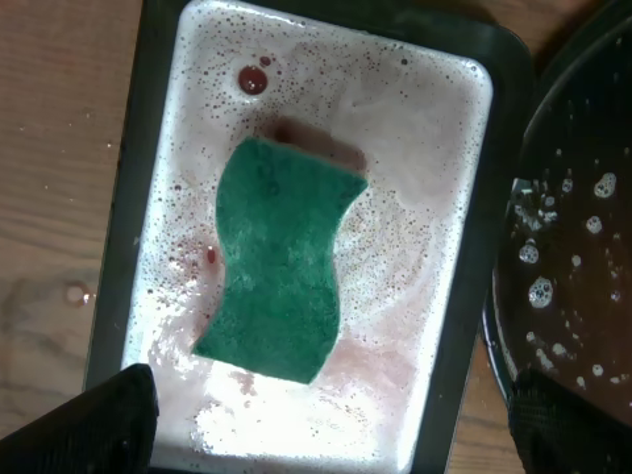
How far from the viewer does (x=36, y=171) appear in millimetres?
230

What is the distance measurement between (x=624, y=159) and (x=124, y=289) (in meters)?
0.298

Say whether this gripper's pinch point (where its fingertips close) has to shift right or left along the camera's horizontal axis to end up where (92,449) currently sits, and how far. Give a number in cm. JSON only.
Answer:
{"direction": "left", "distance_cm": 4.1}

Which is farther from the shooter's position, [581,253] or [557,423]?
[581,253]

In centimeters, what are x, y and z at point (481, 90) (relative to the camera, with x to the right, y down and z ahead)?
(9.2, -8.2, 23.3)

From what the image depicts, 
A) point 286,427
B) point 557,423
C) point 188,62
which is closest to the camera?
point 557,423

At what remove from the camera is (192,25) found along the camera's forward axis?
0.219 m

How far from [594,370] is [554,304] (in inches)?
2.10

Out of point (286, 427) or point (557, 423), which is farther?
point (286, 427)

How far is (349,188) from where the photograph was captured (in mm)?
217

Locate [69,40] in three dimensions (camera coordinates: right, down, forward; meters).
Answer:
(-0.127, -0.101, 0.224)

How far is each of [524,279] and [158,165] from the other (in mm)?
218

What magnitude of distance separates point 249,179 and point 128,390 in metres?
0.137

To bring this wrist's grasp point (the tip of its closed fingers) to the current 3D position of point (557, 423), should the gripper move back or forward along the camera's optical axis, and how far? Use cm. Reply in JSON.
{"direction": "back", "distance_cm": 2.1}

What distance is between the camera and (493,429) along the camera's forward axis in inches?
10.41

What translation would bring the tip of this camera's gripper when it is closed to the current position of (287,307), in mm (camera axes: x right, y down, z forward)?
(-17, 2, 124)

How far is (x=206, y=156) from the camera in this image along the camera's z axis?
228mm

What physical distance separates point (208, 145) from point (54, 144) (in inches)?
3.19

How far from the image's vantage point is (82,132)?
229 mm

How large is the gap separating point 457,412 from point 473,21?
0.225m

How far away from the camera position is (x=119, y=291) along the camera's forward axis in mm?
234

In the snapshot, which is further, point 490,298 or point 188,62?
point 490,298

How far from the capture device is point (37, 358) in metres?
0.241

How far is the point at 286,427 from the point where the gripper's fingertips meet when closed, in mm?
174

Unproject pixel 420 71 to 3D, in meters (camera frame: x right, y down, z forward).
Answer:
(0.057, -0.090, 0.230)

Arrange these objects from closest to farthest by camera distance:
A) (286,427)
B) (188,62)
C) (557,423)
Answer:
(557,423)
(188,62)
(286,427)

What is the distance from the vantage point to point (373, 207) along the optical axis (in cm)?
23.7
